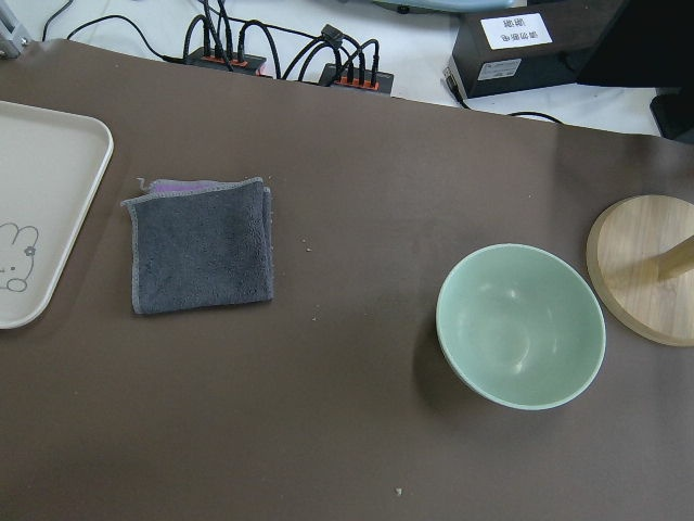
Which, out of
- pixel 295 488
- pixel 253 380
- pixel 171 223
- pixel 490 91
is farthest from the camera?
pixel 490 91

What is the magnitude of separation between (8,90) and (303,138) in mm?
318

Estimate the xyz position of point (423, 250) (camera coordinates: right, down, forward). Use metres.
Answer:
(0.072, -0.008, 0.478)

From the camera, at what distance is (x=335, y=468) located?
0.405 meters

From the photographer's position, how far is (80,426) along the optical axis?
410mm

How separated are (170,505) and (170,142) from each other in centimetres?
33.6

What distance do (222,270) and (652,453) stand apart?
0.399 meters

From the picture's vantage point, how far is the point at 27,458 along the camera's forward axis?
0.399 m

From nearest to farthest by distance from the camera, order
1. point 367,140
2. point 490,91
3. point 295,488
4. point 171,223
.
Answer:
1. point 295,488
2. point 171,223
3. point 367,140
4. point 490,91

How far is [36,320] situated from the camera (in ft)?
1.445

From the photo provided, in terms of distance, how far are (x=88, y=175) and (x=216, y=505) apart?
33.0cm

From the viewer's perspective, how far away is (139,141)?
1.678 feet

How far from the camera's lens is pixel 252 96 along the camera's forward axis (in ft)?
1.763

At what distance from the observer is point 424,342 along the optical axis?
44.5 centimetres

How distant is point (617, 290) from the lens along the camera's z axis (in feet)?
1.501

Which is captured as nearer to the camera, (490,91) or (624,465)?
(624,465)

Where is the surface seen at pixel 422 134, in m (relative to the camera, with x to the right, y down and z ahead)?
(0.078, -0.131, 0.527)

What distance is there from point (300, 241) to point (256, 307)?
2.98 inches

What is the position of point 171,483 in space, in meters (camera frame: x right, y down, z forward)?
(-0.140, 0.178, 0.397)

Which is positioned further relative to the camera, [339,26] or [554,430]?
[339,26]

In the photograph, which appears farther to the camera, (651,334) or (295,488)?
(651,334)

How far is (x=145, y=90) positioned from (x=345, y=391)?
1.240 ft

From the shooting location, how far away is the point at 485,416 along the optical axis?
0.424 meters
